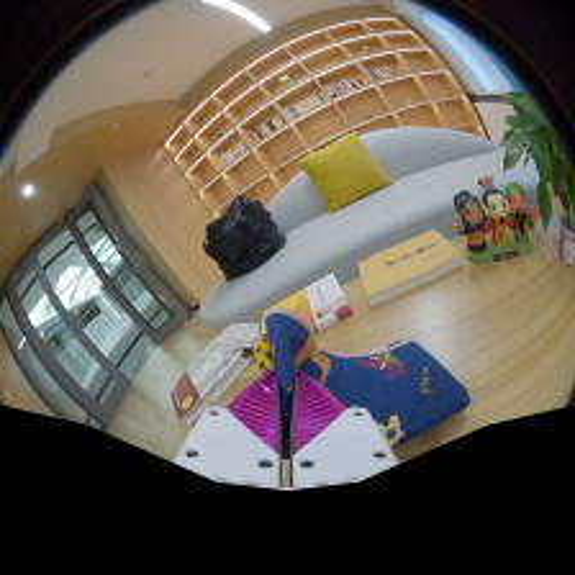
Which sits in front relative to the camera, the surface at (193, 168) or the surface at (417, 427)? Answer in JSON.
=> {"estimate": "surface at (417, 427)"}
What's farther from the viewpoint: the surface at (329, 296) or the surface at (250, 180)? Answer in JSON.
=> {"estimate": "surface at (250, 180)"}
Compute the depth of the surface at (163, 170) in camera coordinates. Answer in centimeters. Answer in JSON.
=> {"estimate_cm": 246}
So how far away from us is the surface at (106, 358) in this picture, in centimeters? Answer in JSON.
=> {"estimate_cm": 187}
Quick one: depth of the surface at (211, 124), in centimeters? Answer in JSON.
=> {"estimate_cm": 221}
Measure how far the surface at (211, 124) and the surface at (417, 427) are from each other. Answer in centimeters. Answer in JSON.
=> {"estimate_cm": 323}
If you measured straight from the surface at (163, 170) to the surface at (193, 168) with a ruler, what would you get, in centimeters? Answer in JSON.
=> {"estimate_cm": 46}
